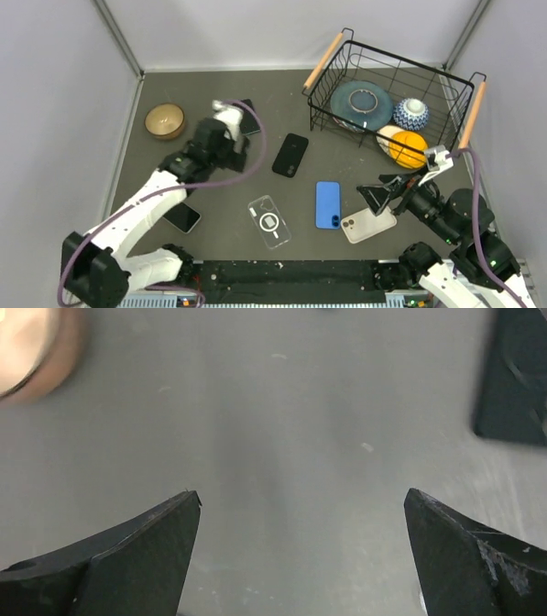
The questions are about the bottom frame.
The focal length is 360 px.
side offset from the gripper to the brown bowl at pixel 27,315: 211 mm to the left
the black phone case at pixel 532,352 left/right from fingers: 180 mm to the right
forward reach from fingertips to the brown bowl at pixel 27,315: 174 mm
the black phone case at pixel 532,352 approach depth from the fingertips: 159 mm
